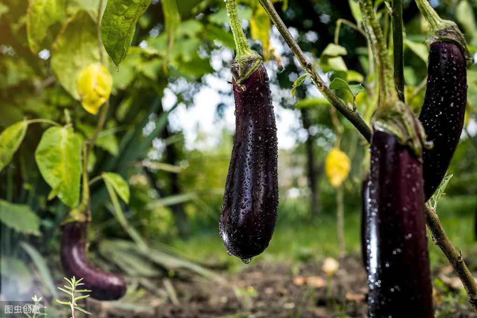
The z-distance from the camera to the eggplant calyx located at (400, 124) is 531 mm.
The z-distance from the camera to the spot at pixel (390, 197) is 531 mm.
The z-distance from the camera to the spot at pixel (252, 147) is 594 mm.
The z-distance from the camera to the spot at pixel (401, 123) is 531 mm.
